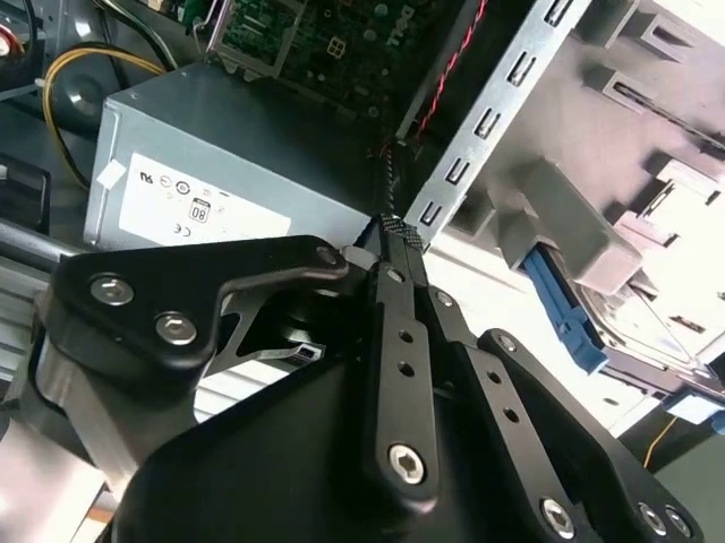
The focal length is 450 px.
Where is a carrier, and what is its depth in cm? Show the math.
Location: (563, 313)
Endpoints: (549, 317), (578, 302)
Span in the image = sqrt((578 - 549)**2 + (317 - 302)**2) = 33 px
Physical span ~ 2.1 cm
Depth = focal length * physical span / span in the image = 450 * 2.1 / 33 = 28.6 cm
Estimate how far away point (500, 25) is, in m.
0.166
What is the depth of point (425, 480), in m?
0.062
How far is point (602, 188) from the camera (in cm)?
35.9
